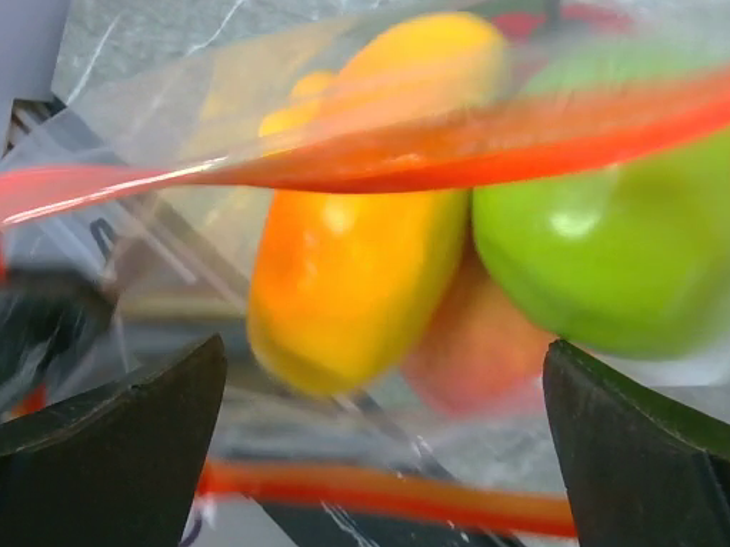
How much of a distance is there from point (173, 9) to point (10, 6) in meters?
0.173

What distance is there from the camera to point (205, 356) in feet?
0.463

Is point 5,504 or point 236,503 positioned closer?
point 5,504

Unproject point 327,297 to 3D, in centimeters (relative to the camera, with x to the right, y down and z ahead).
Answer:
(-1.0, 0.7, 15.9)

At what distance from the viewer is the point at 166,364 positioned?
4.91 inches

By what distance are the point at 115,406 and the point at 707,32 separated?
0.280 metres

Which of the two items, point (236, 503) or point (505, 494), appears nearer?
point (505, 494)

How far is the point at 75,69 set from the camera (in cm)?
51.0

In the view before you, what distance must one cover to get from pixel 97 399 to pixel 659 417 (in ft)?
0.318

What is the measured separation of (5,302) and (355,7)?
295 mm

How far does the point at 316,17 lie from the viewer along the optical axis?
0.361 meters

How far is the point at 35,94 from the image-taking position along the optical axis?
1.818 feet

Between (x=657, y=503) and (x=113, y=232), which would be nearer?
(x=657, y=503)

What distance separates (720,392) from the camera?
0.858 ft

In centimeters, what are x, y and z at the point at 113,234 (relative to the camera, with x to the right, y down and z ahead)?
(-21.7, -3.3, 49.9)

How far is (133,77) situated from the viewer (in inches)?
18.38

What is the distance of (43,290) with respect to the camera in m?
0.113

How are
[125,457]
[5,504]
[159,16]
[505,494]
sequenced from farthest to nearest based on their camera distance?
[159,16] > [505,494] > [125,457] > [5,504]

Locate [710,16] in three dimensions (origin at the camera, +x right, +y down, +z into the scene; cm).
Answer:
(15.6, -11.6, 24.3)

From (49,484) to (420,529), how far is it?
1.093 ft

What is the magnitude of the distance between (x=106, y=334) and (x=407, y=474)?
0.286 meters

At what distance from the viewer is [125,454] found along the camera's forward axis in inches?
4.00

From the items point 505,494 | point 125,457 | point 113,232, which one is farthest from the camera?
point 113,232
